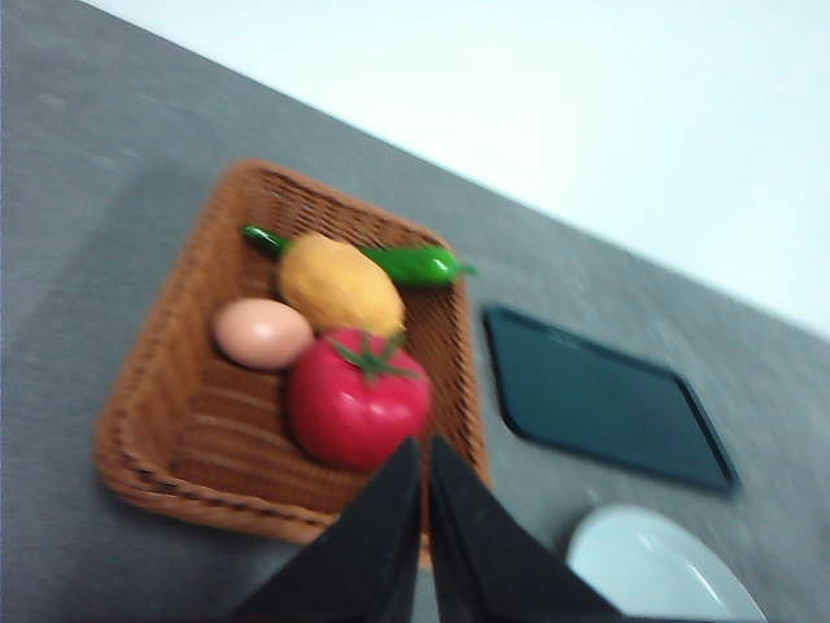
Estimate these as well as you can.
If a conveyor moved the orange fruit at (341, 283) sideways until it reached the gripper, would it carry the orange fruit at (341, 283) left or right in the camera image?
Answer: Right
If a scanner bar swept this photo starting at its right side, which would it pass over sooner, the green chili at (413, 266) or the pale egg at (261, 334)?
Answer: The green chili
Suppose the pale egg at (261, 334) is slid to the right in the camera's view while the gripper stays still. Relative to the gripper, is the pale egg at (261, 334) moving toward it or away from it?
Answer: Toward it
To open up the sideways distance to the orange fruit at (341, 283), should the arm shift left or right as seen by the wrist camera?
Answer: Right
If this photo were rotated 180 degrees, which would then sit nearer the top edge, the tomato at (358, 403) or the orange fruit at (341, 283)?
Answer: The tomato
